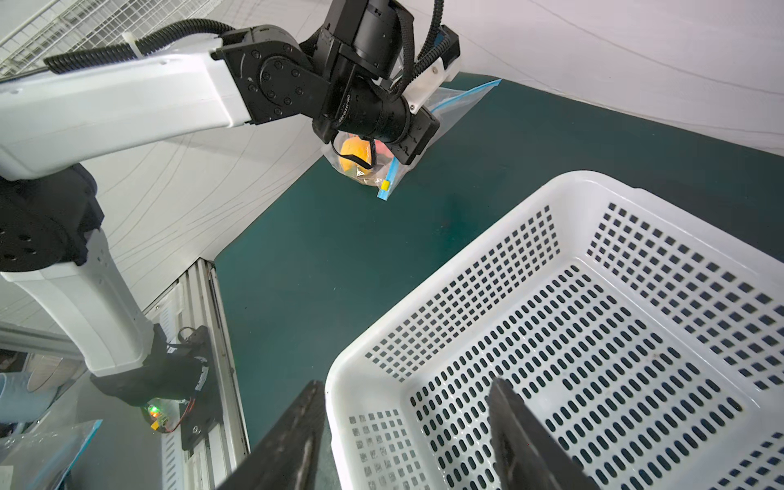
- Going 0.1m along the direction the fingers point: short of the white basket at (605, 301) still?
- Yes
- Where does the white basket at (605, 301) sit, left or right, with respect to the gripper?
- Right
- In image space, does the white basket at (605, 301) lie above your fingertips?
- Yes
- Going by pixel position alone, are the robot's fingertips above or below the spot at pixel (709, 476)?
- Above
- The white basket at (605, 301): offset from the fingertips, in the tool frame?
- 0.232m right, 0.107m down, 0.187m forward
